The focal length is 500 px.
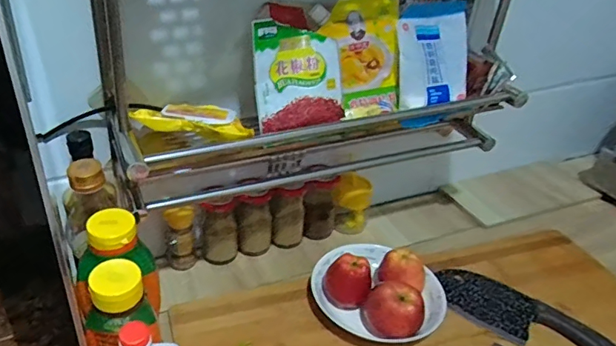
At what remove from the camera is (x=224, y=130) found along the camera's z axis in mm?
597

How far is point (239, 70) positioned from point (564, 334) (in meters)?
0.57

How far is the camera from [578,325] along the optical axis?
730mm

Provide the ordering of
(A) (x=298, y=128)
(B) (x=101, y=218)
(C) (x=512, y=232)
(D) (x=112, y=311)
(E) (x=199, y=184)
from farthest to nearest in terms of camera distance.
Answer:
1. (C) (x=512, y=232)
2. (E) (x=199, y=184)
3. (A) (x=298, y=128)
4. (B) (x=101, y=218)
5. (D) (x=112, y=311)

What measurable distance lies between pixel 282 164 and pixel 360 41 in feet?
0.69

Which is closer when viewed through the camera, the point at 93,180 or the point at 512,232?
the point at 93,180

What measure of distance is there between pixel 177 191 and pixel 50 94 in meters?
0.25

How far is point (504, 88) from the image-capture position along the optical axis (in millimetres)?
773

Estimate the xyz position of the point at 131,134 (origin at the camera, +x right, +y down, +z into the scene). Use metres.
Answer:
(-0.213, -0.046, 0.576)

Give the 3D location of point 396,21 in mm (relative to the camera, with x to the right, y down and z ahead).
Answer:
(114, -202, 697)

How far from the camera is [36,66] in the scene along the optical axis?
56.3 centimetres

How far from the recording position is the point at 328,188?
836mm

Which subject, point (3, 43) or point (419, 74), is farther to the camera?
point (419, 74)

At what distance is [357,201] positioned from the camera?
34.42 inches

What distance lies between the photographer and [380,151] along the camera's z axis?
85.6 cm

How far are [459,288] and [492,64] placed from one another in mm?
333

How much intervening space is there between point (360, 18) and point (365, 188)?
305 millimetres

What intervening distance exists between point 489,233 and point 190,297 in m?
0.53

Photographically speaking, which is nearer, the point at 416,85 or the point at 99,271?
the point at 99,271

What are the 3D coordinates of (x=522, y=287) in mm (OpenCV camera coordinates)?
(312, 172, 801)

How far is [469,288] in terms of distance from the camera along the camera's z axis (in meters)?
0.78

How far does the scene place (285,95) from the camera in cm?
64.7

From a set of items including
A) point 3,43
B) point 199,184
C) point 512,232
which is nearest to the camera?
point 3,43
